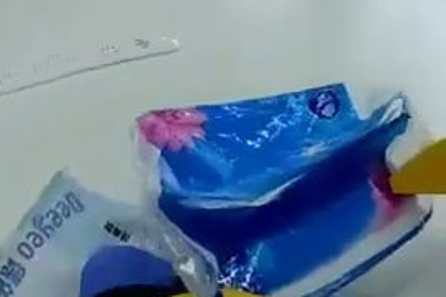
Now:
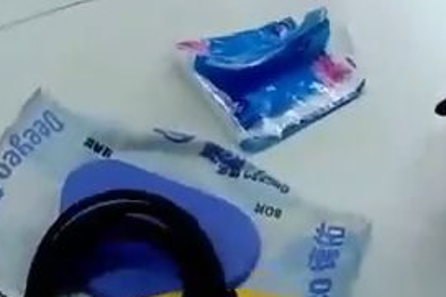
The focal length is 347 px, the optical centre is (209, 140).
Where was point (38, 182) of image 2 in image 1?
[59, 264]
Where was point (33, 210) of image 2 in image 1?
[55, 290]
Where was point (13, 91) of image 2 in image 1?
[35, 161]
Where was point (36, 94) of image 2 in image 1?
[58, 176]
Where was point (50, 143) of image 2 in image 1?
[71, 225]
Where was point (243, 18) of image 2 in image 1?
[263, 90]
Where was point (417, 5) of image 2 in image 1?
[437, 63]
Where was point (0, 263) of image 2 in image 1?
out of view
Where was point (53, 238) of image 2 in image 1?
out of view
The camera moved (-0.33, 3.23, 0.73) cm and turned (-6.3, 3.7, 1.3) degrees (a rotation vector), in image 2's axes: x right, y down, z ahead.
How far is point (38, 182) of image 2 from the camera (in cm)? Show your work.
Same point in image 1: (59, 264)
Lens distortion: too large to triangulate
Estimated depth ≈ 18.0 cm
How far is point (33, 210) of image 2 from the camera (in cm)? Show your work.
Same point in image 1: (55, 290)
Lens distortion: too large to triangulate
Estimated depth ≈ 16.9 cm
